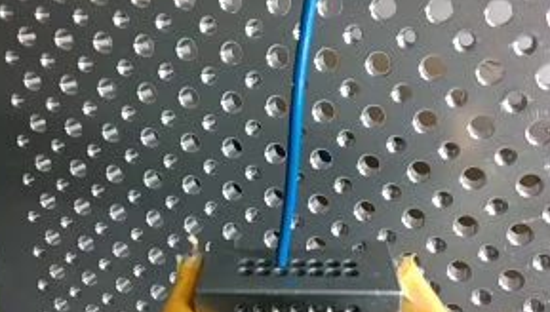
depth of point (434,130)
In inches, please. 8.6in
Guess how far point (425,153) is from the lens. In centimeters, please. 22.3cm
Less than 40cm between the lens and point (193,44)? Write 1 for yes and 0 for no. 1
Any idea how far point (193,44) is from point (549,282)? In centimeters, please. 17.2cm
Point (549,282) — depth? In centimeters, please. 22.0cm
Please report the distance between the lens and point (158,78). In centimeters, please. 25.2cm
